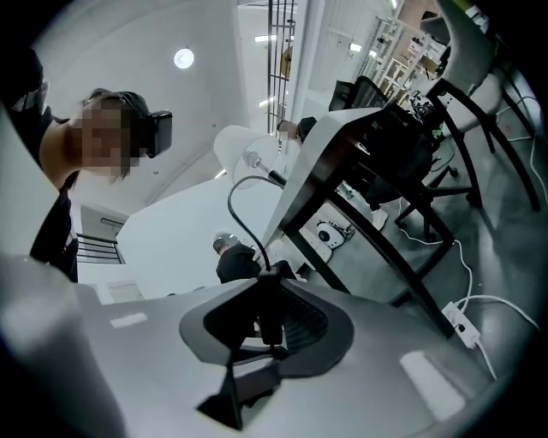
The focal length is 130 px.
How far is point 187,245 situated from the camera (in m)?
2.024

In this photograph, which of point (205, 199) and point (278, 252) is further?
point (205, 199)

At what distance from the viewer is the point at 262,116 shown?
4.360 meters

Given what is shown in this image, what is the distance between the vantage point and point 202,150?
15.005ft

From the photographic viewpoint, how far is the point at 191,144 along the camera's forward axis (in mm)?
4026

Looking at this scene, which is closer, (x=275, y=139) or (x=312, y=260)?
(x=275, y=139)

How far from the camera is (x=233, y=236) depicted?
212.2 centimetres

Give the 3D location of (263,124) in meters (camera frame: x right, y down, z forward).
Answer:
(-0.331, -3.743, 4.639)

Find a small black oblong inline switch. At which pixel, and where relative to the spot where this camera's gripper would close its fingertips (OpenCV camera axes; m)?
[269,313], offset (0.005, 0.032, -0.010)

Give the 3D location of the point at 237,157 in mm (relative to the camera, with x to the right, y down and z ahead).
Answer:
(-90, -154, 320)

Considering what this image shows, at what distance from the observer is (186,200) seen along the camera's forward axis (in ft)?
7.689

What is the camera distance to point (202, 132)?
397.6 centimetres

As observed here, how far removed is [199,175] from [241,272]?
5.413m

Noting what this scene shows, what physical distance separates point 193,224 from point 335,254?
2.361 m

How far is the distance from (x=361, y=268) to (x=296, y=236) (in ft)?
2.733

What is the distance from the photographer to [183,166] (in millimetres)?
4498

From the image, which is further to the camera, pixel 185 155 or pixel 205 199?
pixel 185 155

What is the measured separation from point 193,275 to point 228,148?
2.240 metres
